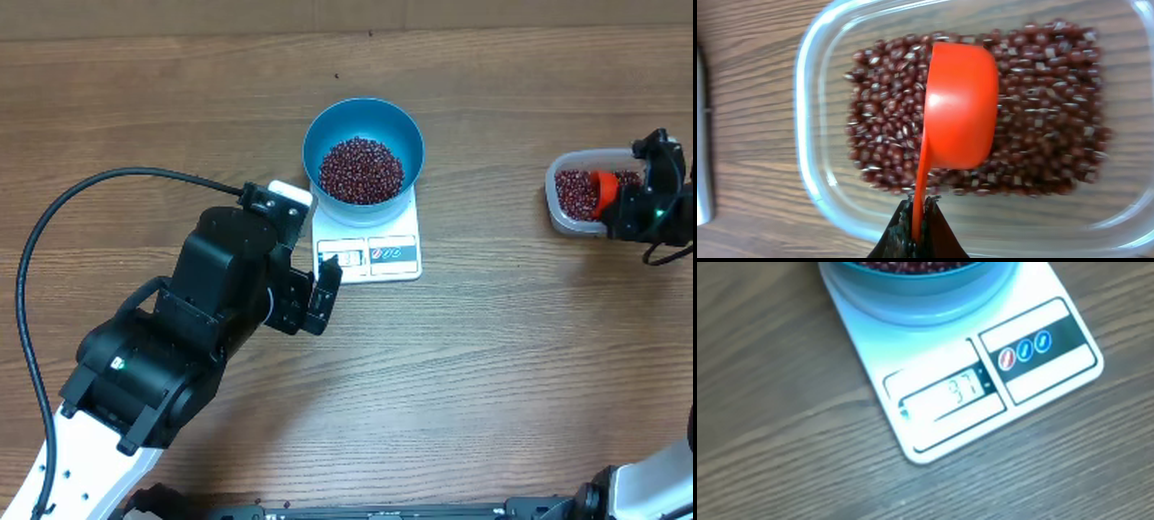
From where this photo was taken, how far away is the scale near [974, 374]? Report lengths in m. 0.362 m.
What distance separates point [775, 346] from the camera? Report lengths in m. 0.389 m.
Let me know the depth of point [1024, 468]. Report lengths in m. 0.364 m.
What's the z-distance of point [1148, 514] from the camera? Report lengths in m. 0.355 m.
